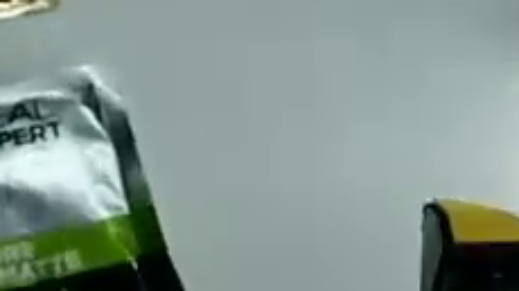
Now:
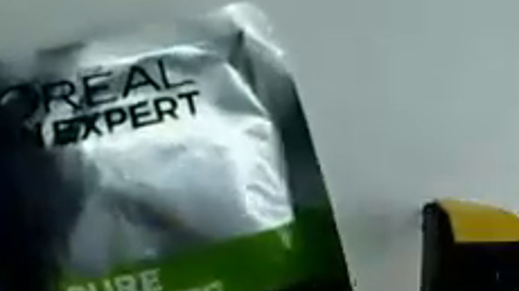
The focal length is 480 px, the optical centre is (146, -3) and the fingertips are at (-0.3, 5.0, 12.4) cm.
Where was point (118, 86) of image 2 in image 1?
[6, 117]
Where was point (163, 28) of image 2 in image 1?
[39, 79]
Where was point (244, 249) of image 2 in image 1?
[92, 230]
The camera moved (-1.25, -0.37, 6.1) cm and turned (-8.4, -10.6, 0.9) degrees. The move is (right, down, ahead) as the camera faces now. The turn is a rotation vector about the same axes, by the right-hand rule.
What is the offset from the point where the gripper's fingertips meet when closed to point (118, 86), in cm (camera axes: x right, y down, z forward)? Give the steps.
In image 1: (6, 117)
Lens distortion: too large to triangulate
Depth ≈ 13.0 cm
Right of the camera = (x - centre x) * depth / focal length = (118 - 146) * 13.0 / 480 = -0.8 cm
Down from the camera = (y - centre y) * depth / focal length = (86 - (-3)) * 13.0 / 480 = 2.4 cm
Offset = (right, down, depth) - fingertips = (-0.8, 2.4, 13.0) - (-0.3, 5.0, 12.4) = (-0.5, -2.6, 0.6) cm
Is that point where the fingertips would close? no
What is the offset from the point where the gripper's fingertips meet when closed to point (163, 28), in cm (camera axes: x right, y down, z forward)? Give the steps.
In image 1: (39, 79)
Lens distortion: too large to triangulate
Depth ≈ 14.0 cm
Right of the camera = (x - centre x) * depth / focal length = (163 - 146) * 14.0 / 480 = 0.5 cm
Down from the camera = (y - centre y) * depth / focal length = (28 - (-3)) * 14.0 / 480 = 0.9 cm
Offset = (right, down, depth) - fingertips = (0.5, 0.9, 14.0) - (-0.3, 5.0, 12.4) = (0.8, -4.1, 1.6) cm
Is that point where the fingertips would close? no
